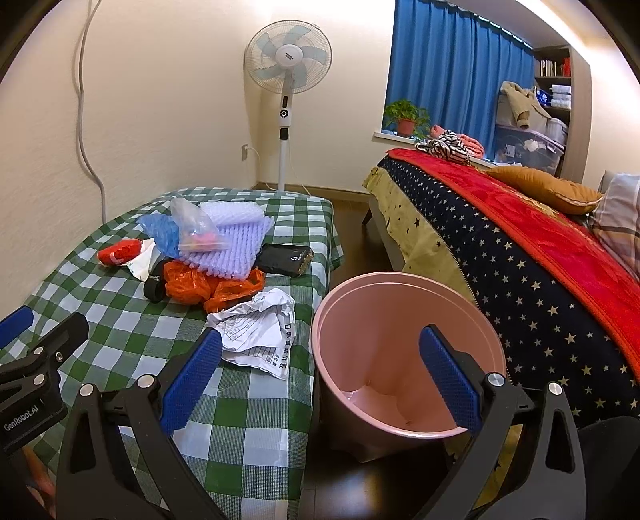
Input: Find the orange bag and give the pixel. Answer in JSON.
Output: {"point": [200, 286]}
Input: Seen from the camera, which is farther off, the surface at x=498, y=119 or the pink bin? Answer in JSON.
Output: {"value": "surface at x=498, y=119"}
Input: Where in the image do you see the crumpled paper, and how far from the camera (in millimetres)? Answer in JSON.
Output: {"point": [260, 332], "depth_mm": 209}
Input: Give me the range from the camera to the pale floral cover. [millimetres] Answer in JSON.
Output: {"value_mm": null}
